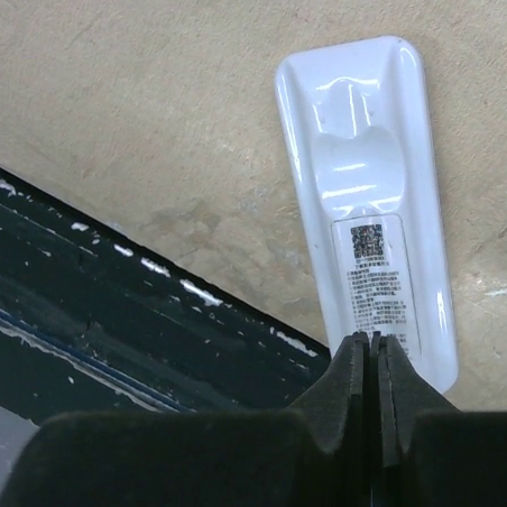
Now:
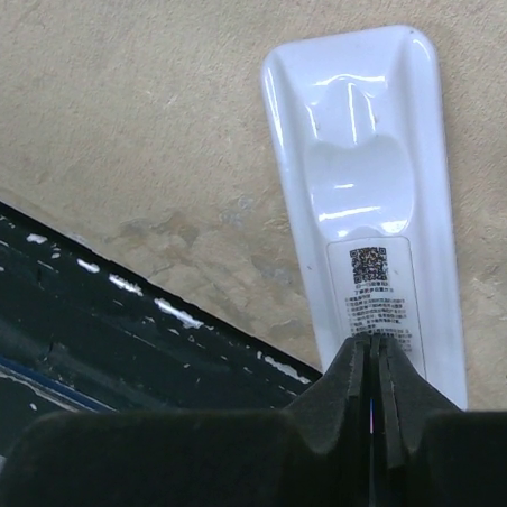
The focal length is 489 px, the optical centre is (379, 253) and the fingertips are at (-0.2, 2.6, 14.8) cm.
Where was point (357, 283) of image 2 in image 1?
[357, 258]
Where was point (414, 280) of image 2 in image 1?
[407, 257]
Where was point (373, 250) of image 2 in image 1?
[370, 227]
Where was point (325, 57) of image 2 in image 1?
[328, 64]
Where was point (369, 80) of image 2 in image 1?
[365, 82]
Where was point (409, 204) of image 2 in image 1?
[401, 187]
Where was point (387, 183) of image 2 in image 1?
[382, 169]
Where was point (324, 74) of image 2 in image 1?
[327, 78]
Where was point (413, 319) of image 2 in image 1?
[407, 290]
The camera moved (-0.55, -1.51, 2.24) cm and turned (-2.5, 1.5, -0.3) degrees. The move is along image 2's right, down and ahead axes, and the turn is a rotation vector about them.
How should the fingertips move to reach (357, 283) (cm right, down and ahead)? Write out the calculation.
In image 1: (357, 258)
Lens distortion: small
Without the rotation = (357, 258) rotated by (2.5, -1.5, 0.3) degrees = (344, 236)
Disparity in y = 236 - 283 = -47 px
Pixels from centre = 236 - 253 = -17 px
Depth = (focal length * move down - pixels from centre * move ahead) / disparity = (489 * (-1.51) - (-17) * 2.24) / (-47) = (-738.39 - (-38.08)) / (-47) = -700.31 / (-47) = 14.9 cm
Right of the camera = (x - centre x) * depth / focal length = (357 - 379) * 14.9 / 489 = -0.7 cm
Down from the camera = (y - centre y) * depth / focal length = (283 - 253) * 14.9 / 489 = 0.9 cm
Offset = (right, down, depth) - fingertips = (-0.7, 0.9, 14.9) - (-0.2, 2.6, 14.8) = (-0.5, -1.7, 0.1) cm
Between the fingers? maybe
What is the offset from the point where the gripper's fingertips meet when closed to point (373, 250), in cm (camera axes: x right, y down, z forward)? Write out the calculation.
In image 1: (370, 227)
Lens distortion: small
Without the rotation = (370, 227) rotated by (2.5, -1.5, 0.3) degrees = (357, 205)
Disparity in y = 205 - 250 = -45 px
Pixels from centre = 205 - 253 = -48 px
Depth = (focal length * move down - pixels from centre * move ahead) / disparity = (489 * (-1.51) - (-48) * 2.24) / (-45) = (-738.39 - (-107.52)) / (-45) = -630.87 / (-45) = 14.0 cm
Right of the camera = (x - centre x) * depth / focal length = (373 - 379) * 14.0 / 489 = -0.2 cm
Down from the camera = (y - centre y) * depth / focal length = (250 - 253) * 14.0 / 489 = -0.1 cm
Offset = (right, down, depth) - fingertips = (-0.2, -0.1, 14.0) - (-0.2, 2.6, 14.8) = (0.0, -2.7, -0.8) cm
Between the fingers? no
